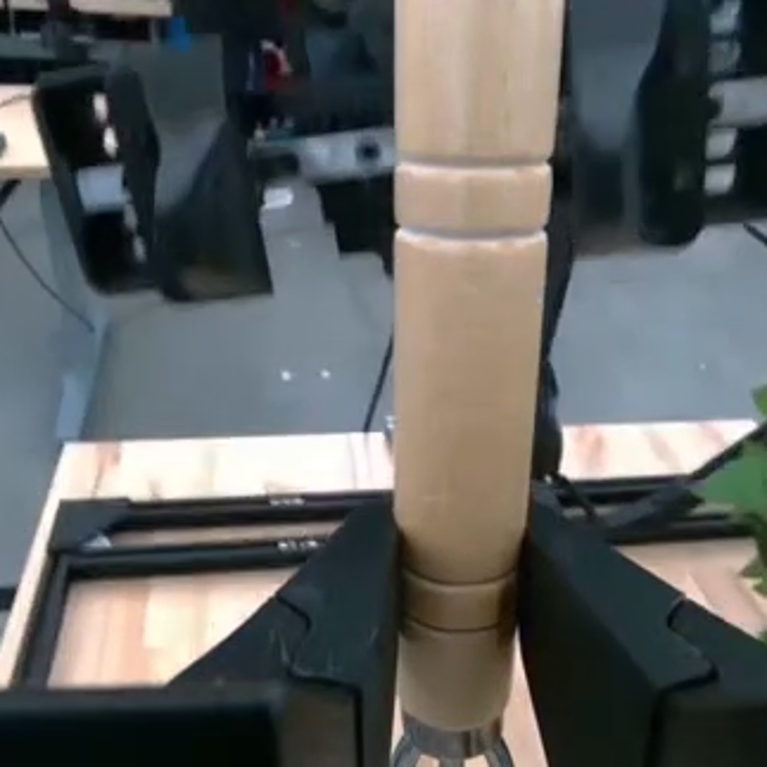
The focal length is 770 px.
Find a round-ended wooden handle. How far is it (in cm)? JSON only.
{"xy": [480, 22], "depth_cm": 7.2}
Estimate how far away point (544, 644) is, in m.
0.09
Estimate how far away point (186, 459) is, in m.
0.75
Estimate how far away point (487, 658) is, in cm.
9.8
